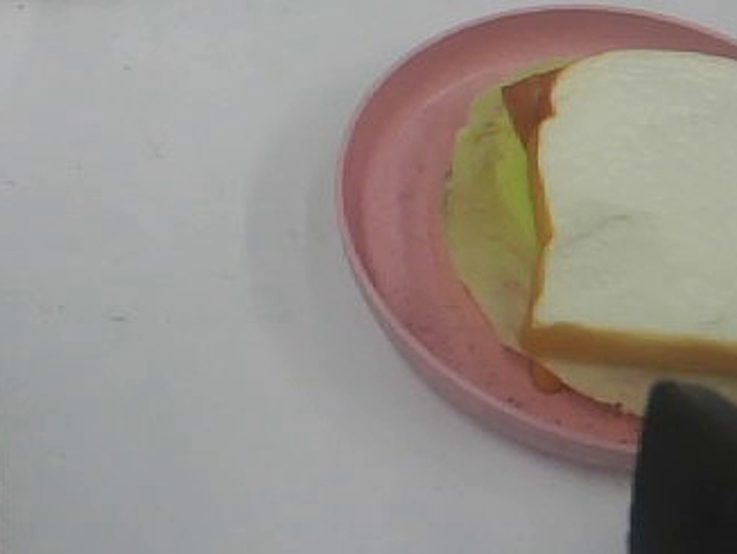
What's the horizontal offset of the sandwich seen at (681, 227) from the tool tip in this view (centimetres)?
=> Right 13 cm.
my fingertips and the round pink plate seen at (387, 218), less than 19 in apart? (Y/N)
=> Y.
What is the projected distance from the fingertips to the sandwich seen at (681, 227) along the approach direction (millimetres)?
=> Around 248 mm.
